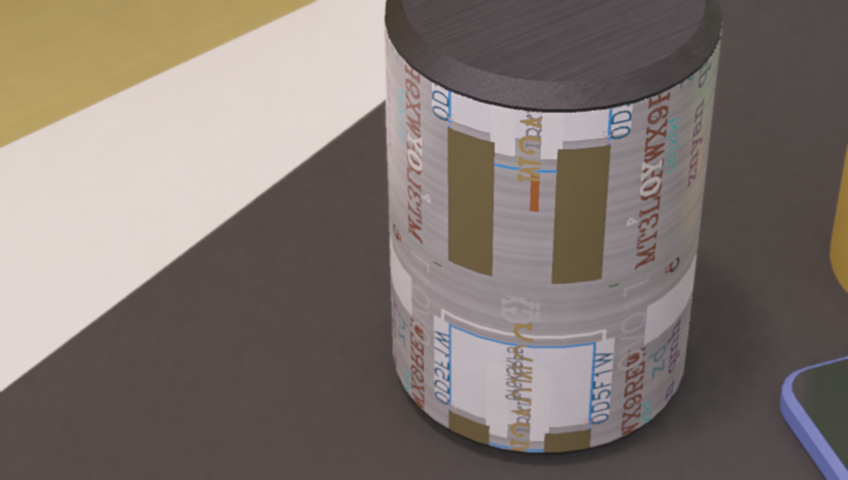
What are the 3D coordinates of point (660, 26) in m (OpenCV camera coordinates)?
(0.050, -0.045, 0.391)

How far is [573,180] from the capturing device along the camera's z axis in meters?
0.387

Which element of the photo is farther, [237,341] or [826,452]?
[237,341]

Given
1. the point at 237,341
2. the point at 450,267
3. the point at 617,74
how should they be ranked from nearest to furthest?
the point at 617,74 → the point at 450,267 → the point at 237,341

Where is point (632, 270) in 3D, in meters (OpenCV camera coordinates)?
(0.046, 0.007, 0.409)

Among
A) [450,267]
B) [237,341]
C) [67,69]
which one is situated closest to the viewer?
[450,267]

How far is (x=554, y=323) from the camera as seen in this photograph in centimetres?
41.3

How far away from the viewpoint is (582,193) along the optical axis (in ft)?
1.279

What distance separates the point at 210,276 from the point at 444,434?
0.087m

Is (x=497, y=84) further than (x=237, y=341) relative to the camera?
No

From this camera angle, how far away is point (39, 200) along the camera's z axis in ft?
1.717

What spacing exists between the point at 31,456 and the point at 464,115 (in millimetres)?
145

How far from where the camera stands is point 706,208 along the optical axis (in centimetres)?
51.8

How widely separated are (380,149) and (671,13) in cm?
16.2

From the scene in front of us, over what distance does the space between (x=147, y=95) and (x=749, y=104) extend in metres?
0.183

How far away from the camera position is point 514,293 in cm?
40.9

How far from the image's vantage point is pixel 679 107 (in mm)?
387

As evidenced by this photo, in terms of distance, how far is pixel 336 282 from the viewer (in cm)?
49.6

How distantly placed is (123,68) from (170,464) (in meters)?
0.159

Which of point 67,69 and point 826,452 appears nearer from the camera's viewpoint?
point 826,452

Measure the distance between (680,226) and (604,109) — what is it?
4.8cm

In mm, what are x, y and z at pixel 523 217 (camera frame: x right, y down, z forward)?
(21, -5, 394)

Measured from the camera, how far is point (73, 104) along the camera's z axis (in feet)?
1.815
